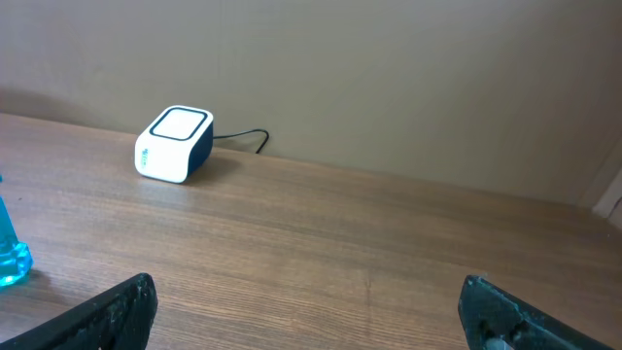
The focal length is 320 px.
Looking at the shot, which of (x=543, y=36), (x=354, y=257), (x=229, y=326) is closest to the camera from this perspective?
(x=229, y=326)

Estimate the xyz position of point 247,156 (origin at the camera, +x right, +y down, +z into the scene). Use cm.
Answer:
(-12.0, -3.5, 62.3)

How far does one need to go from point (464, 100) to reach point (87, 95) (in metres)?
0.728

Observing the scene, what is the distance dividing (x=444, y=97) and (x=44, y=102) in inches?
31.18

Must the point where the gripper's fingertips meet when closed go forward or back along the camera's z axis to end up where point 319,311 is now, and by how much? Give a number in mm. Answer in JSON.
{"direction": "forward", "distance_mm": 216}

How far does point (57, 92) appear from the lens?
0.627 metres

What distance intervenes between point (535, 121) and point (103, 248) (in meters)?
0.711

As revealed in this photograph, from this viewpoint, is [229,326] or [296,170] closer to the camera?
[229,326]

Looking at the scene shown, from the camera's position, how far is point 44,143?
0.548 metres

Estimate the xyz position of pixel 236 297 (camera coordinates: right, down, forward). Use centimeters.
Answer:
(-7.1, 12.2, 31.2)

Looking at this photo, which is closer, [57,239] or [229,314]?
[229,314]

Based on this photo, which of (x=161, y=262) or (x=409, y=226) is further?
(x=409, y=226)

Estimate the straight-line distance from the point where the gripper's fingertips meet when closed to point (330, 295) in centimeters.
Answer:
25.7

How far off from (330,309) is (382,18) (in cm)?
46.1

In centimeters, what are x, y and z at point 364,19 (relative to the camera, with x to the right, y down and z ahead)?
(9.6, -26.0, 53.0)

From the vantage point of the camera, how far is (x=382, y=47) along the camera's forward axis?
54.6cm

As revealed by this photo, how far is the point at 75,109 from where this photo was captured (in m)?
0.640

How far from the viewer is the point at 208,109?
2.026ft

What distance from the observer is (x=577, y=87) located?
1.802 ft

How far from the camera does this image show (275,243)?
39.6 cm

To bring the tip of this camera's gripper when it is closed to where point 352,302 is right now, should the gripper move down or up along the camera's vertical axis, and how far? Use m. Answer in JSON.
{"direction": "down", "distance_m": 0.100}

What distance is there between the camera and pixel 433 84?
1.856ft

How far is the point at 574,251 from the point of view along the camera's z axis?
48.4cm

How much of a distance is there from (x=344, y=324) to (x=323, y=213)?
7.55 inches

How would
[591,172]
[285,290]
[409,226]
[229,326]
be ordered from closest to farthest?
[229,326] < [285,290] < [409,226] < [591,172]

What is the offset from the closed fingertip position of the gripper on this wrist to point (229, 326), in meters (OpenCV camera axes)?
(-0.070, 0.102, 0.187)

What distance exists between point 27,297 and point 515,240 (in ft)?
1.996
